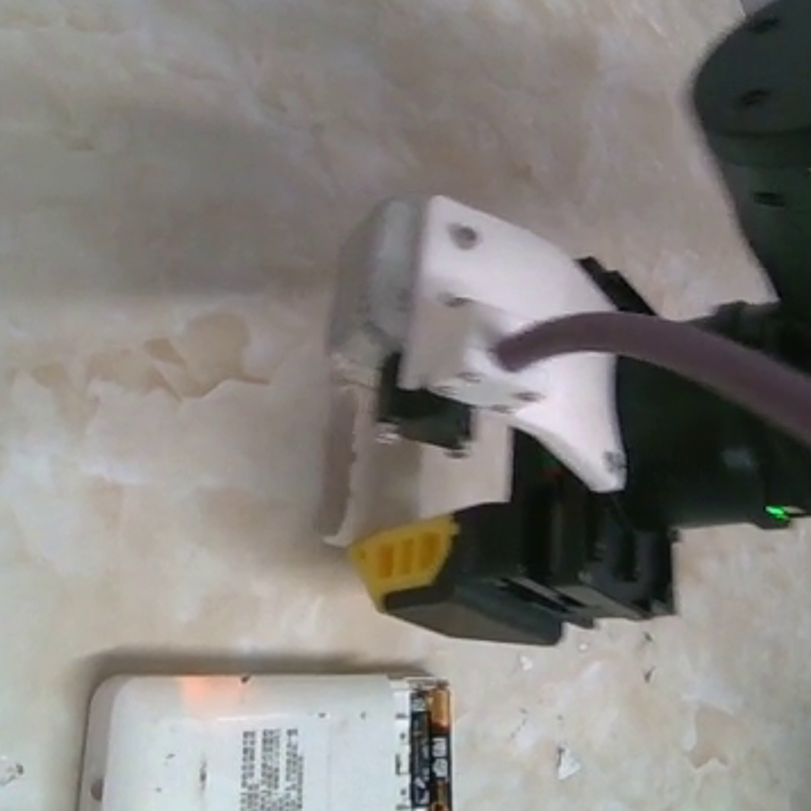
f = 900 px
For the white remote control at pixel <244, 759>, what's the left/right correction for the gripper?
left by 4.6 centimeters

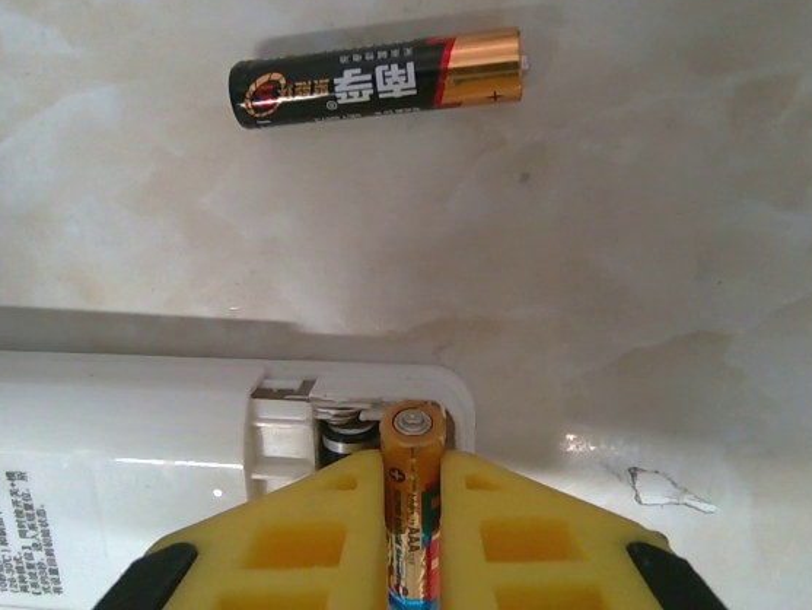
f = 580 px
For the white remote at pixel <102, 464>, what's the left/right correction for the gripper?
left by 5.1 centimeters

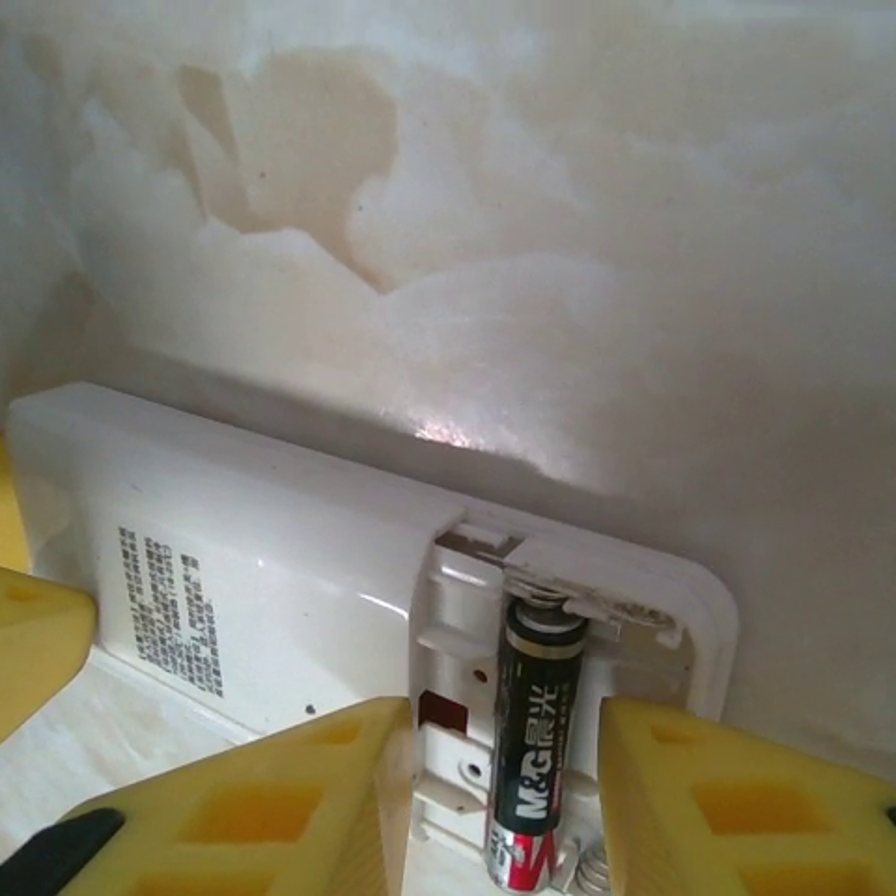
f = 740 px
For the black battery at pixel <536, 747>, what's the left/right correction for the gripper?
right by 0.4 centimeters

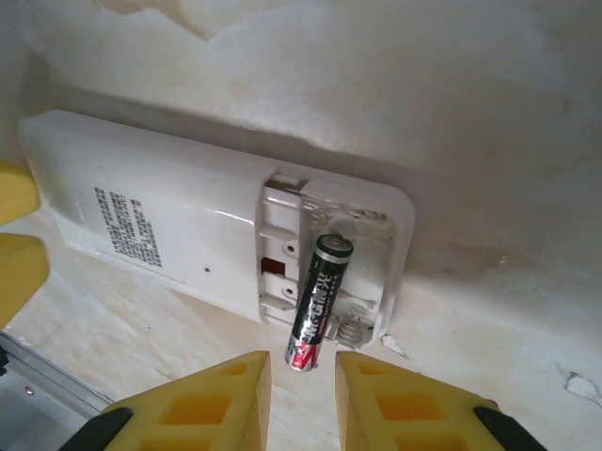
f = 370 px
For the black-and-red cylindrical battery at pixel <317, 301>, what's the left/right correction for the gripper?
right by 0.4 centimeters

